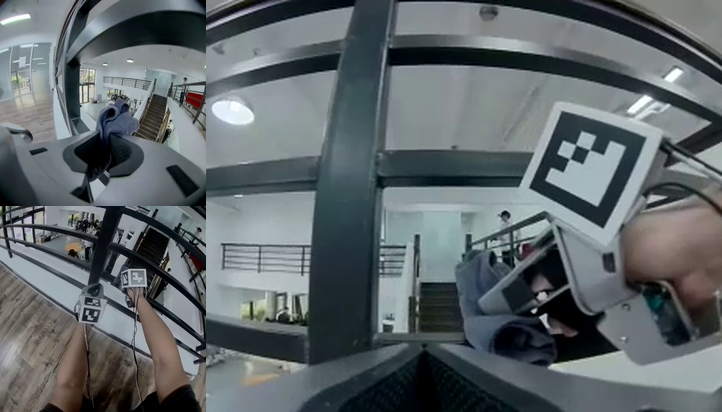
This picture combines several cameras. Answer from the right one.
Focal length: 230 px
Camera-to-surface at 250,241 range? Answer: 5.60 m
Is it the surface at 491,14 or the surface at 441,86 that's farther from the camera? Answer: The surface at 441,86
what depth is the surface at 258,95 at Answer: 3.35 m
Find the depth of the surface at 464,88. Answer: 4.40 m
